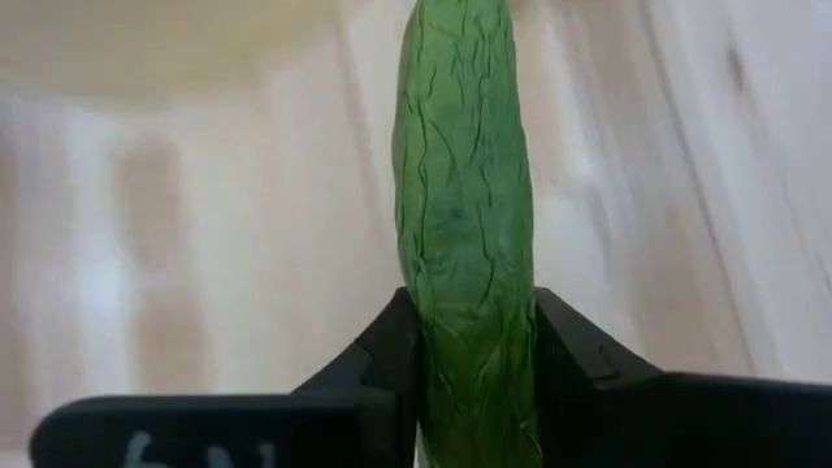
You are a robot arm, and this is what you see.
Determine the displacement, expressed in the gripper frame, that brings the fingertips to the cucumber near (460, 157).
3 mm to the left, 41 mm up and 11 mm back to reach the cucumber near (460, 157).
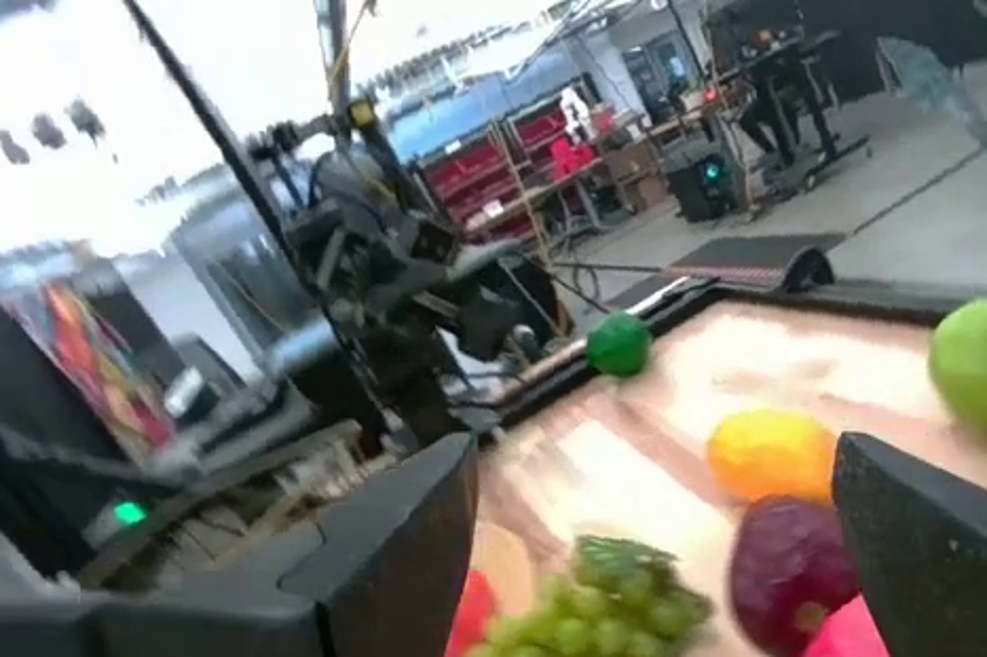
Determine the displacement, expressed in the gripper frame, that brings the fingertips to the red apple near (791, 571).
70 mm to the right, 129 mm down and 136 mm forward to reach the red apple near (791, 571).
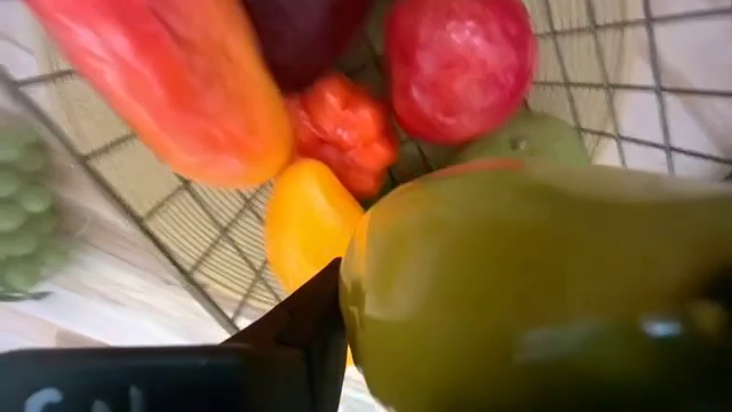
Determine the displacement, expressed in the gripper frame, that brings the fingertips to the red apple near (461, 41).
31 mm to the right, 69 mm up and 83 mm forward to reach the red apple near (461, 41).
